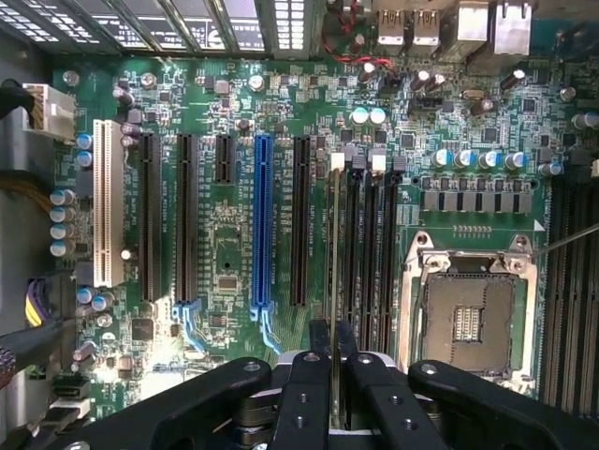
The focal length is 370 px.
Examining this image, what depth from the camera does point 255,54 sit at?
194 millimetres

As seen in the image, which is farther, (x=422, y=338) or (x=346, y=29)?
(x=422, y=338)

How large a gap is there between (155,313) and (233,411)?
0.402 ft

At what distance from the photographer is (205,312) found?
0.666 ft

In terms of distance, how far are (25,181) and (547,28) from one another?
27.6cm

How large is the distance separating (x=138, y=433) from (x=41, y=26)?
0.606 ft

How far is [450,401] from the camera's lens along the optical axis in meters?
0.095

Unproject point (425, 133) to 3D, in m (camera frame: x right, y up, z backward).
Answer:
(0.069, 0.052, -0.199)

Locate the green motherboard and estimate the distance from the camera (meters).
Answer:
[226, 272], 0.202 meters

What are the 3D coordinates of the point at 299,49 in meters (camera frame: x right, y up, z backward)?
(0.000, 0.090, -0.184)

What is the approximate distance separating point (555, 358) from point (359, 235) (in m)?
0.131

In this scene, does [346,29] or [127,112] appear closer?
[346,29]

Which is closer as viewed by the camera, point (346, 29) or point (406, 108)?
point (346, 29)

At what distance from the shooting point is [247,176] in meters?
0.199

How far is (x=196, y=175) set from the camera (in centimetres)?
19.3

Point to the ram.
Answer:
(334, 235)

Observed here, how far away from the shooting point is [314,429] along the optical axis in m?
0.074

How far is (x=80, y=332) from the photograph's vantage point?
0.202m

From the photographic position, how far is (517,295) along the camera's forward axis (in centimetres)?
20.4
